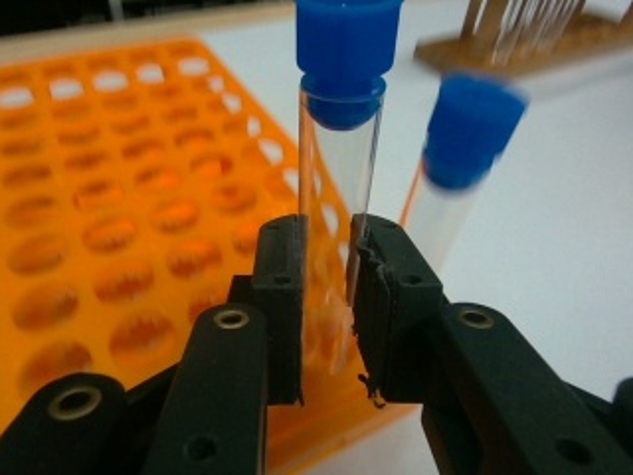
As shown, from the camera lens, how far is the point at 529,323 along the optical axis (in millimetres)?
194

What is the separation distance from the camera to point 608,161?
11.51 inches

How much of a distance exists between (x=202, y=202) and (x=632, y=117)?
0.340m

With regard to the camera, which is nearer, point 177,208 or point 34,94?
point 177,208

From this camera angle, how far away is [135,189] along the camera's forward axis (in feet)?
0.519

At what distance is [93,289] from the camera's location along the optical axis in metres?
0.125

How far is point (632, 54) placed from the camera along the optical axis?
42.8 cm

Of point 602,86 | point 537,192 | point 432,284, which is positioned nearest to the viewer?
point 432,284

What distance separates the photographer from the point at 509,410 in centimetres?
5.4

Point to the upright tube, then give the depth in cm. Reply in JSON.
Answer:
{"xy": [341, 149], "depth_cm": 6.7}

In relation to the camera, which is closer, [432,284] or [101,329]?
[432,284]

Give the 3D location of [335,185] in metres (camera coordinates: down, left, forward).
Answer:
(-0.009, -0.003, 0.071)

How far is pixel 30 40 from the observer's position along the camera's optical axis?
1.286ft

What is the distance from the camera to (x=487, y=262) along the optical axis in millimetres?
218

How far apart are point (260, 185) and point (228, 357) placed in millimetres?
112

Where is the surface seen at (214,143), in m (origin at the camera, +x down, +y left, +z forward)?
(-0.041, 0.044, 0.184)

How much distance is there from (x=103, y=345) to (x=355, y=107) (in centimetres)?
9.4

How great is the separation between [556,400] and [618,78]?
0.433 metres
